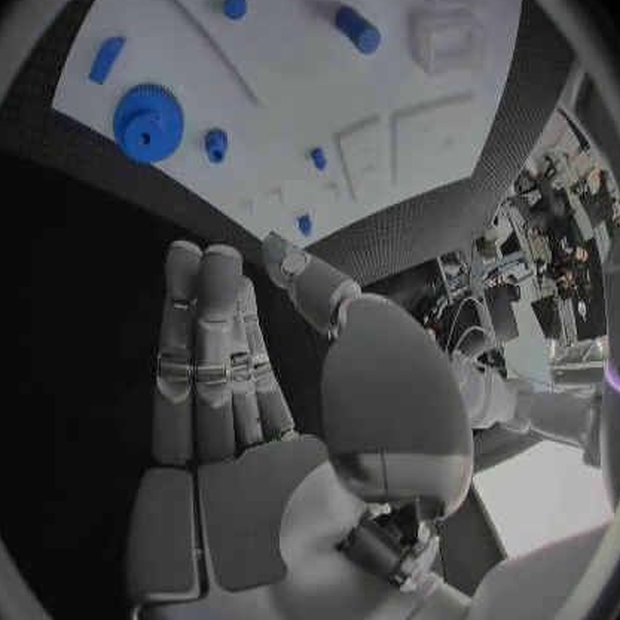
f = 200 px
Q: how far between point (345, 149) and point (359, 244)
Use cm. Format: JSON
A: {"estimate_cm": 25.6}
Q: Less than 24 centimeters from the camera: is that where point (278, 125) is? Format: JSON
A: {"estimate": true}
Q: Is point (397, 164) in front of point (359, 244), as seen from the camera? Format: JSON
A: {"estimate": true}
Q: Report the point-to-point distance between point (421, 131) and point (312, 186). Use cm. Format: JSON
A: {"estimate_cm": 15.0}
